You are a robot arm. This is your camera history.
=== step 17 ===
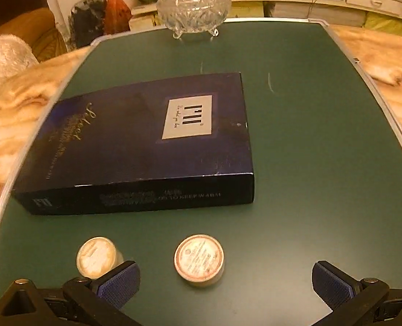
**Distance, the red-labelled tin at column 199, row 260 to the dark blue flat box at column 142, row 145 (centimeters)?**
It comes to 12 centimetres.

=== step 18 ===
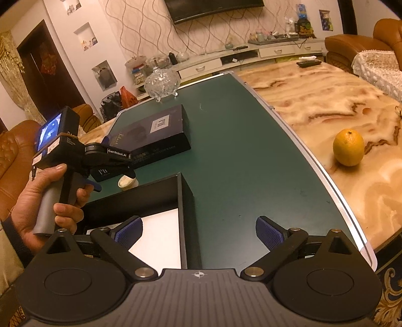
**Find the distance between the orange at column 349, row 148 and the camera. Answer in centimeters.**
Maybe 23 centimetres.

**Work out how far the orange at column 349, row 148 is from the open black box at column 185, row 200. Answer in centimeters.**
The distance is about 27 centimetres.

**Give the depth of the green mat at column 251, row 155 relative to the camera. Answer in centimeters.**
I'd estimate 34 centimetres.

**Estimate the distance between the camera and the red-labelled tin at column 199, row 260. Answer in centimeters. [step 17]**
Around 21 centimetres.

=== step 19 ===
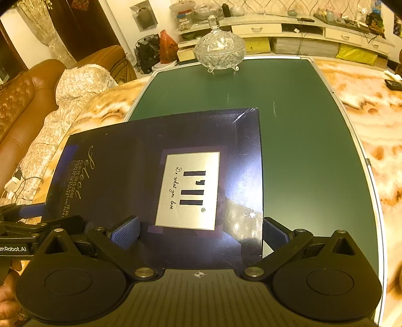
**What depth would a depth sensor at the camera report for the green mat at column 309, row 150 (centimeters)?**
29 centimetres, roughly.

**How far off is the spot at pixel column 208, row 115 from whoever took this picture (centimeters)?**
16 centimetres or so.

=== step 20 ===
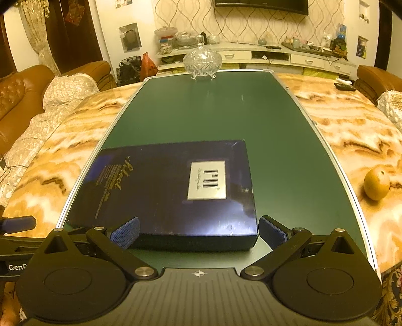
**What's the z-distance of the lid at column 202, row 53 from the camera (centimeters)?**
Depth: 59 centimetres.

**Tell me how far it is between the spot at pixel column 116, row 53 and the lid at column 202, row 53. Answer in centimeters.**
Roughly 189 centimetres in a straight line.

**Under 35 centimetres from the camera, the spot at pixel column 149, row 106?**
no

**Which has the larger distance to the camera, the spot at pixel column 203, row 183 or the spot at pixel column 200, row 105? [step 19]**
It would be the spot at pixel column 200, row 105.

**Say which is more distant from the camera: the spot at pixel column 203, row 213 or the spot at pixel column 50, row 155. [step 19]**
It would be the spot at pixel column 50, row 155.

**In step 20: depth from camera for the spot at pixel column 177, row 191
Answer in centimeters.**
Close to 24 centimetres.

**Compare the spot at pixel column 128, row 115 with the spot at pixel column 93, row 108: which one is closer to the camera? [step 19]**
That would be the spot at pixel column 128, row 115.

